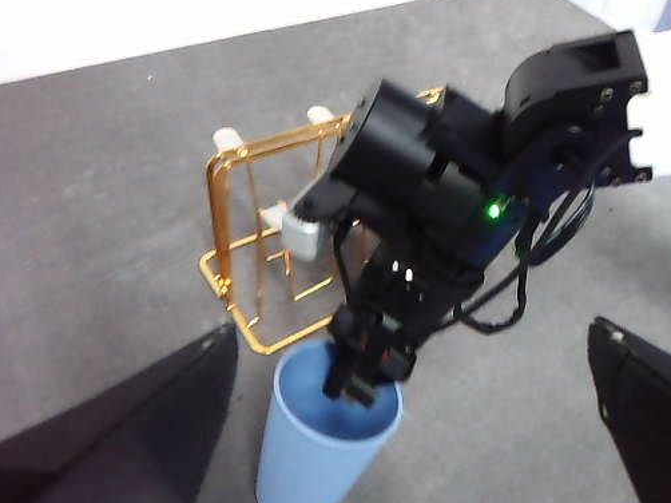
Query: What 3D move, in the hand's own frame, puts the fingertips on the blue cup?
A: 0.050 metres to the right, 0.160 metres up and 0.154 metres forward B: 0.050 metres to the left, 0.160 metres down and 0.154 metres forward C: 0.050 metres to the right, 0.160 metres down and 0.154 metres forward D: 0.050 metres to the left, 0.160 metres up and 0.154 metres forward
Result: B: 0.050 metres to the left, 0.160 metres down and 0.154 metres forward
